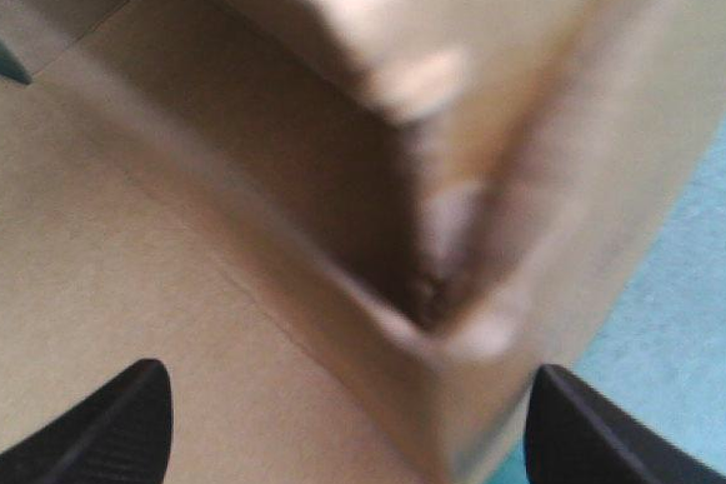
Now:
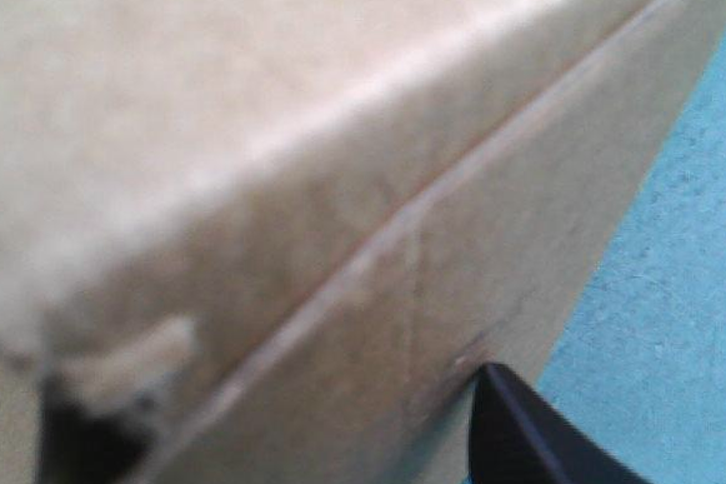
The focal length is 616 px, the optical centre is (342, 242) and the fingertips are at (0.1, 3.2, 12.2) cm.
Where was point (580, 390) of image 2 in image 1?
[673, 283]
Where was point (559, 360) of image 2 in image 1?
[653, 254]
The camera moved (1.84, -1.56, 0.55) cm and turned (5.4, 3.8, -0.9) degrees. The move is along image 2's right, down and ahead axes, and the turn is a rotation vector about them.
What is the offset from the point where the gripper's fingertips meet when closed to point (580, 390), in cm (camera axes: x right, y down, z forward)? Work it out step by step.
Same point in image 1: (673, 283)
Lens distortion: small
Without the rotation = (673, 283) rotated by (-5.4, -3.8, 0.9) degrees = (624, 344)
Parallax in y = 344 - 390 = -46 px
Pixels from centre = 344 - 242 = 102 px
Depth = (focal length * move down - pixels from centre * move ahead) / parallax = (616 * (-1.56) - 102 * 0.55) / (-46) = (-960.96 - 56.1) / (-46) = -1017.06 / (-46) = 22.1 cm
Right of the camera = (x - centre x) * depth / focal length = (580 - 342) * 22.1 / 616 = 8.5 cm
Down from the camera = (y - centre y) * depth / focal length = (390 - 242) * 22.1 / 616 = 5.3 cm
Offset = (right, down, depth) - fingertips = (8.5, 5.3, 22.1) - (0.1, 3.2, 12.2) = (8.4, 2.1, 9.9) cm
Would closing now pinch that exact spot? no
